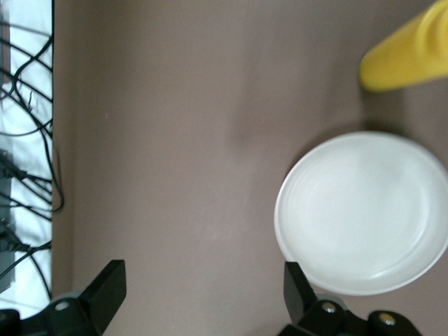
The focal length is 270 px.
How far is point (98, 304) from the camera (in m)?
0.117
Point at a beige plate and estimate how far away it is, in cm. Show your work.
Pixel: (365, 210)
Edge pixels: (360, 131), (360, 295)
Apparent size = 295 - 131 = 164 px
Physical size: about 20.5 cm
Depth = focal length * physical size / apparent size = 270 * 20.5 / 164 = 33.8 cm
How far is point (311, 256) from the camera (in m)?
0.346
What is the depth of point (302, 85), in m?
0.325
